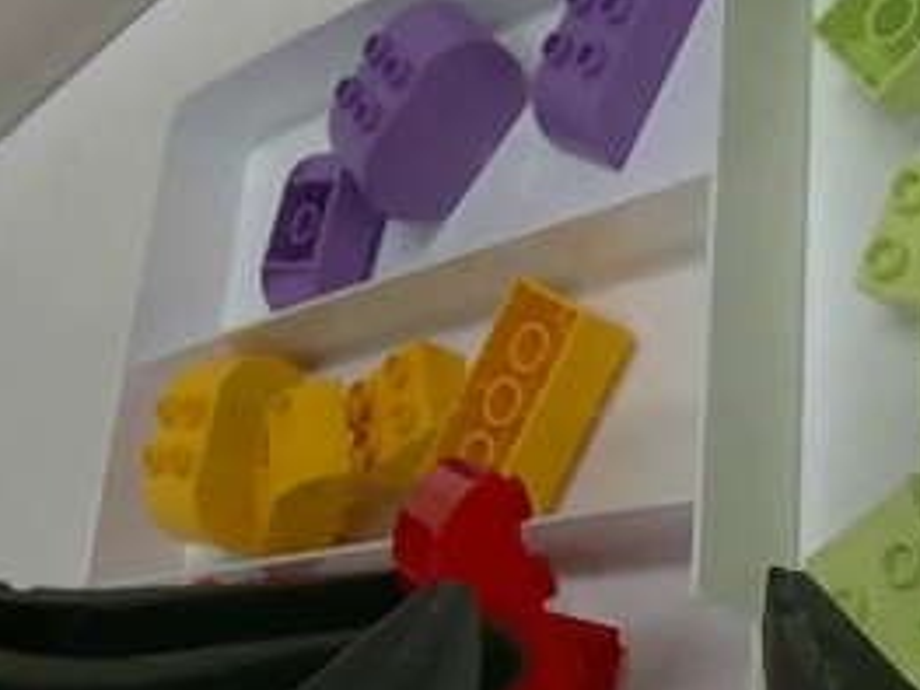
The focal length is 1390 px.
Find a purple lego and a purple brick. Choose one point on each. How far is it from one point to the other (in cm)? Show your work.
Purple lego: at (610, 50), depth ~ 38.0 cm
Purple brick: at (323, 243), depth ~ 44.1 cm
Gap in the image plane ~ 10.4 cm
Depth gap = 44.1 - 38.0 = 6.1 cm
Straight-line distance = sqrt(gap in the image plane**2 + depth gap**2) = sqrt(10.4**2 + 6.1**2) = 12.1 cm
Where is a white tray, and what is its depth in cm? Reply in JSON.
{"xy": [767, 415], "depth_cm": 31.9}
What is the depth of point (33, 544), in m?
0.564
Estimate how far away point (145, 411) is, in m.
0.481
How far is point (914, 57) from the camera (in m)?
0.311
